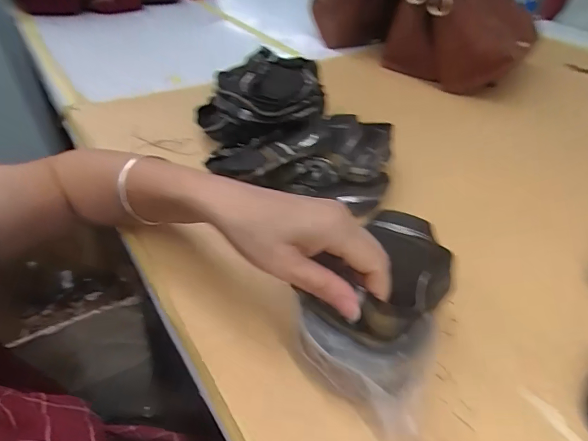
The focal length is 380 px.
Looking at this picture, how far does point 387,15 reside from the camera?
2.435 ft

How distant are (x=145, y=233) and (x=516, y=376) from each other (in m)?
0.36

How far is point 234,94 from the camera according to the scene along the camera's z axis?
47.2 cm

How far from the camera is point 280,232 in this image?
0.25 metres

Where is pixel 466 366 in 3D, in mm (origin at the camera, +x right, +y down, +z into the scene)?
(142, 120, 316)

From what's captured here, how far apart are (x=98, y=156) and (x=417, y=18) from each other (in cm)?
57.4

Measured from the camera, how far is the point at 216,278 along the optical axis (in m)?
0.36

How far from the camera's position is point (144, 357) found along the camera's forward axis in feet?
1.78

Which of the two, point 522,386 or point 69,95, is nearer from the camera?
point 522,386

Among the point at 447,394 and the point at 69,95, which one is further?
the point at 69,95

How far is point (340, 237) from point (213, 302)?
148 mm

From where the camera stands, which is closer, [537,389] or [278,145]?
[537,389]

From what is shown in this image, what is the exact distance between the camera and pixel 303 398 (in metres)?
0.28

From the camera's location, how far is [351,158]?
17.03 inches

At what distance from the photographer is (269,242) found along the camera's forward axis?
9.90 inches

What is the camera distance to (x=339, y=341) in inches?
10.37

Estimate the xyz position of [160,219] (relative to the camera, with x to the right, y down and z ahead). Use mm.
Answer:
(-119, -1, 340)

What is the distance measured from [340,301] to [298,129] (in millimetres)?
260

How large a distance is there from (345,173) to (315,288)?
20.2 centimetres

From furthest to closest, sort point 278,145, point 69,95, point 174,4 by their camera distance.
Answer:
point 174,4, point 69,95, point 278,145

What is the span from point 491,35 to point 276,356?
0.64 m

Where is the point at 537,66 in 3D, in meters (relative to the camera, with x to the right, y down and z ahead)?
(0.482, -0.305, 0.759)

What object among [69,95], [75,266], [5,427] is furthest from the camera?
[75,266]
